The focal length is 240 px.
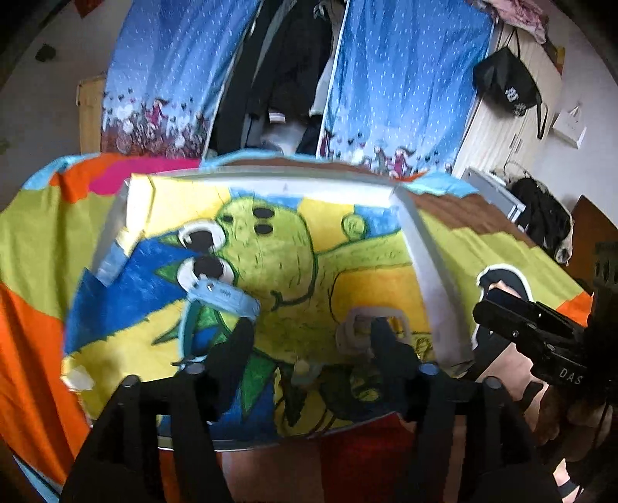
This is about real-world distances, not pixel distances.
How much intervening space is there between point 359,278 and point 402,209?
12.6 centimetres

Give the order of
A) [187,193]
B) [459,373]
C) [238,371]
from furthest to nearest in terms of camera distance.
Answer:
[187,193], [459,373], [238,371]

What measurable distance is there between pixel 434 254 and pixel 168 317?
28.7cm

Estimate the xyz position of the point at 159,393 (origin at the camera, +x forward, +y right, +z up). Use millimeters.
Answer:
(61, -53, -47)

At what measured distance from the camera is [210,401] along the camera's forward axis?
0.216ft

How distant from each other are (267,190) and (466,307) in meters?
0.301

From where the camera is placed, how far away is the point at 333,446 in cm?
16.0

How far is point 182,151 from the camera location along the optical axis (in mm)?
790

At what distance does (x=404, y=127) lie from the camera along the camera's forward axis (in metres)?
0.823

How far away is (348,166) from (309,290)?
28.9 centimetres

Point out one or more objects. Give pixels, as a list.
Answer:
- bedspread [34,240]

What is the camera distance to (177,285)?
7.54 inches

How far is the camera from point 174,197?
0.730ft

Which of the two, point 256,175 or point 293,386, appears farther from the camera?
point 256,175

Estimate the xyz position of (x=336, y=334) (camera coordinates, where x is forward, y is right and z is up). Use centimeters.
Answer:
(20.1, 2.3, -6.5)

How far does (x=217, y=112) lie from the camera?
0.752 m

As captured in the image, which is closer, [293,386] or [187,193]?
[293,386]

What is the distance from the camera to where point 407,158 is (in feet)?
2.897
